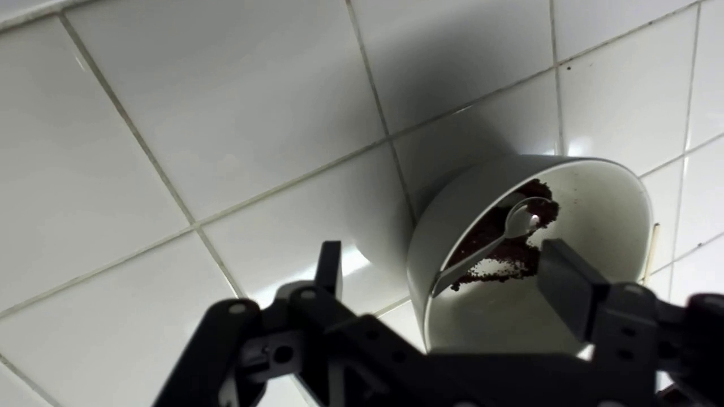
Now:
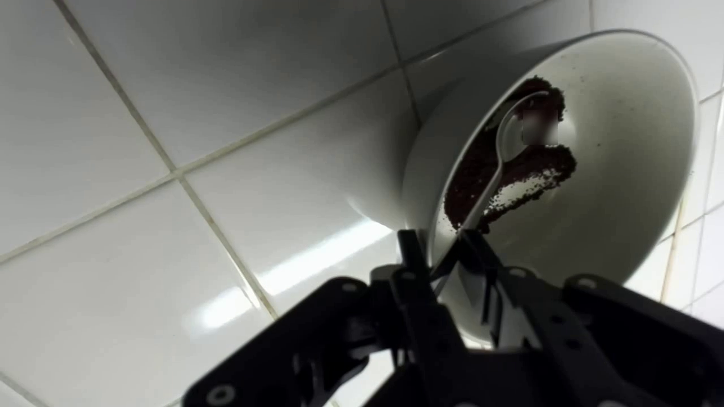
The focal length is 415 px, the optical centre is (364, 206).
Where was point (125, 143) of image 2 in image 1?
[155, 202]
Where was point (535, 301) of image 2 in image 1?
on the gripper
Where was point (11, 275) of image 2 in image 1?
[54, 305]
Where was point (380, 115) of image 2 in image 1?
[370, 178]
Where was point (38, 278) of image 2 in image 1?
[75, 309]
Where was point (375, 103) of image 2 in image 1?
[366, 168]
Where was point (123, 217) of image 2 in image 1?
[149, 260]
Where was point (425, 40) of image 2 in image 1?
[409, 119]
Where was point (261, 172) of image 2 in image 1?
[266, 224]
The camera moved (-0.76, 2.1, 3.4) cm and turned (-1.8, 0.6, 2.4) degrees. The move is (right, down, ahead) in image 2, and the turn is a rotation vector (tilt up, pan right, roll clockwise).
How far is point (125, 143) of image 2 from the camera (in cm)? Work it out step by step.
In image 1: (155, 202)
Lens distortion: small
Corrected for the turn = (155, 202) rotated by (1.8, -0.6, -2.4) degrees = (149, 198)
Parallax in y = 198 - 143 = 55 px
Pixels from centre = 198 - 206 = -8 px
Depth = (focal length * move down - pixels from centre * move ahead) / parallax = (415 * 2.1 - (-8) * 3.4) / 55 = (871.5 - (-27.2)) / 55 = 898.7 / 55 = 16.3 cm
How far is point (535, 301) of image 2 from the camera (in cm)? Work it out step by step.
In image 1: it moves with the camera, so can't triangulate
Estimated depth ~ 10.8 cm
